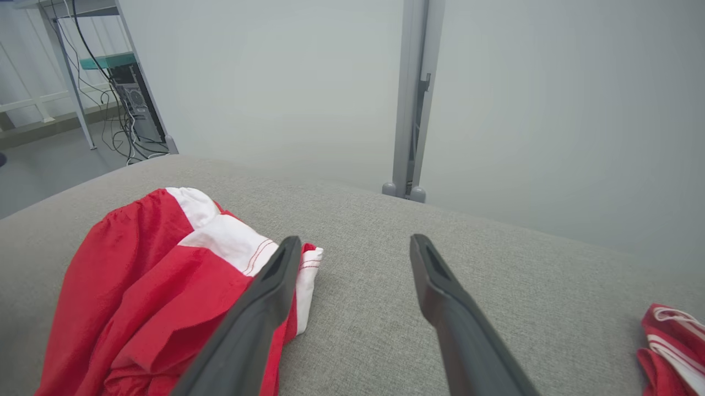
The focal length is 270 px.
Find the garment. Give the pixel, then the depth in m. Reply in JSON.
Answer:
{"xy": [154, 286], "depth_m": 0.195}

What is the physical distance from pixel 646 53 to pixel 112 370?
0.726m

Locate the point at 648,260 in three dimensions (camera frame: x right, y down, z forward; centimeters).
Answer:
(34.5, 4.6, 30.1)

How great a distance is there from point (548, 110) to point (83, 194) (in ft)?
2.685

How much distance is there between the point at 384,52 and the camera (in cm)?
55.0

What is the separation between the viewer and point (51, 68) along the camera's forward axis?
1703 mm

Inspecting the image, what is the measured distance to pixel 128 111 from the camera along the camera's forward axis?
144.4 cm

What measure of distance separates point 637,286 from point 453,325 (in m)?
0.328

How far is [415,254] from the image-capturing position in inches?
3.85

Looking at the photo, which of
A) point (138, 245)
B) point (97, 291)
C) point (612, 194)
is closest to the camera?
point (97, 291)

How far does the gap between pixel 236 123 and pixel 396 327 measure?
84.4 centimetres

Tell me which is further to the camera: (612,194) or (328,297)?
(612,194)

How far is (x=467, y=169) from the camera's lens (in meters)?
0.604

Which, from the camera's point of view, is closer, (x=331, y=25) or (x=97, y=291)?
(x=97, y=291)

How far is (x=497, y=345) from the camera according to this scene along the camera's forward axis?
62 millimetres

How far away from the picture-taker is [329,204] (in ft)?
1.266

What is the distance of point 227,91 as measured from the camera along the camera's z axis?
31.46 inches

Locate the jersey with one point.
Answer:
(674, 341)

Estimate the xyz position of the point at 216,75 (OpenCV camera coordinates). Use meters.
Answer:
(-0.399, -0.429, 0.785)
